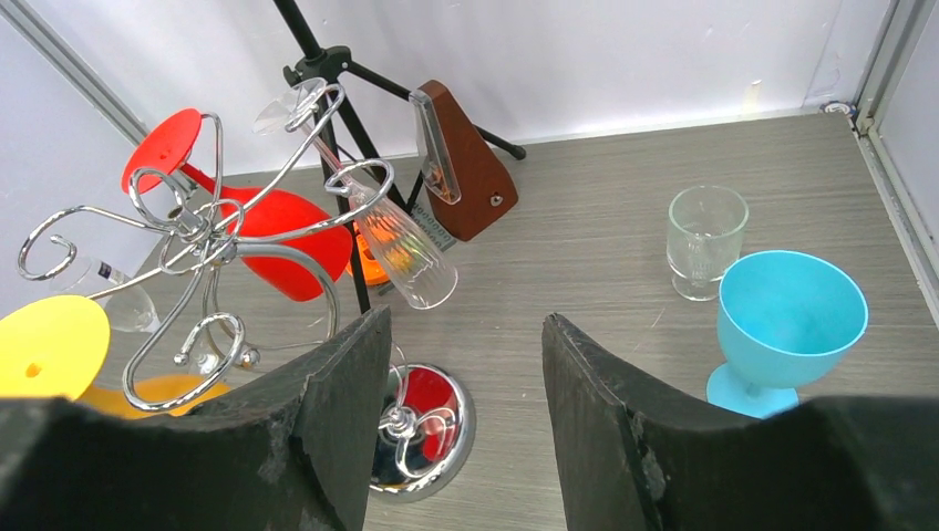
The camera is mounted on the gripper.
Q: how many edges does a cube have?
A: a cube has 12 edges.
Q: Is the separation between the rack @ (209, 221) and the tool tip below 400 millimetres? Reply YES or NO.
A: YES
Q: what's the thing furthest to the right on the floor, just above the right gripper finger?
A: it's a light blue goblet.
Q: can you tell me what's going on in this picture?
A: a gripper with two dark fingers is over a grey wood-look surface with a shiny metal rack holding upside-down glasses and colored cups on the left, a brown metronome-like object and a black tripod at the back, and a clear glass and a blue goblet on the right.
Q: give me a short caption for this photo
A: a robot gripper's view of a curly metal glass rack, a blue goblet and a clear glass.
